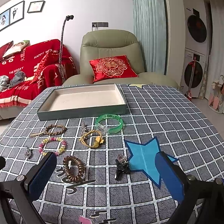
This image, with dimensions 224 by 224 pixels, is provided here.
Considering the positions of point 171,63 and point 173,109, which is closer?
point 173,109

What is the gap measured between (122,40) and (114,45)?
0.13 m

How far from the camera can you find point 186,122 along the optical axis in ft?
1.09

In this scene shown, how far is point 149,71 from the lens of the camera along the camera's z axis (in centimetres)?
137.8

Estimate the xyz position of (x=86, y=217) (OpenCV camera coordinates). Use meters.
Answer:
(-0.036, 0.163, 0.122)

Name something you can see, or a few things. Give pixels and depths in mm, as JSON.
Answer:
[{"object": "worktop", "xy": [175, 113], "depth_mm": 375}]

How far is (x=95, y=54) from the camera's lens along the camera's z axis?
1253mm

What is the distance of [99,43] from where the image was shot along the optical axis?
1246 mm

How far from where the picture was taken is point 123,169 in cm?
19.7

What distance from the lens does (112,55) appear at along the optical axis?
1268 millimetres

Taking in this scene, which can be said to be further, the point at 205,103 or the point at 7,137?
the point at 205,103

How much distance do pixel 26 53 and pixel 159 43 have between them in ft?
5.97

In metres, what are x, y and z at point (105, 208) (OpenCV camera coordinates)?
(-0.008, 0.152, 0.138)

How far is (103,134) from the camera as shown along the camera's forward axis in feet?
0.96

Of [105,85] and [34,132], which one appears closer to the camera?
[34,132]

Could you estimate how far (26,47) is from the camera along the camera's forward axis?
1.24 metres

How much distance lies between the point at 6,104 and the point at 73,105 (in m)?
1.17

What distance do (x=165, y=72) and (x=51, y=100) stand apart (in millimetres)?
1266
